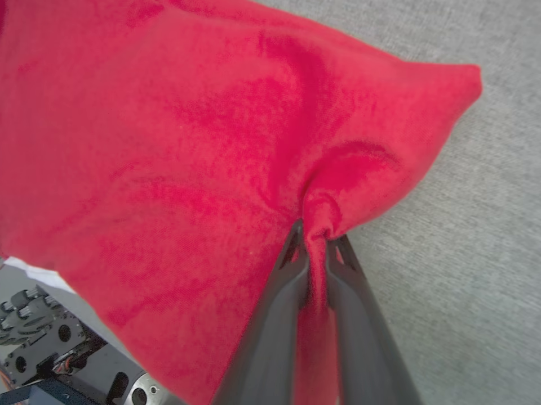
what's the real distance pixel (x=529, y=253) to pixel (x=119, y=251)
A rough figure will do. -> Approximately 179 millimeters
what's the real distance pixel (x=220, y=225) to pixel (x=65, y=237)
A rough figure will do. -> Approximately 89 millimeters
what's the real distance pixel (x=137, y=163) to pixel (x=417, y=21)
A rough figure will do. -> Approximately 141 millimeters
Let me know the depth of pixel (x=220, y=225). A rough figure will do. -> Approximately 128 millimeters
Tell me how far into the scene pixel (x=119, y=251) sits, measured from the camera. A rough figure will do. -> Approximately 144 millimeters
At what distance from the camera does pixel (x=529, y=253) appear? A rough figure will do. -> Approximately 92 millimeters
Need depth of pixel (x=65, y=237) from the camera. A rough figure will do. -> Approximately 155 millimeters
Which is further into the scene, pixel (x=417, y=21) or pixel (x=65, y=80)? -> Pixel (x=65, y=80)
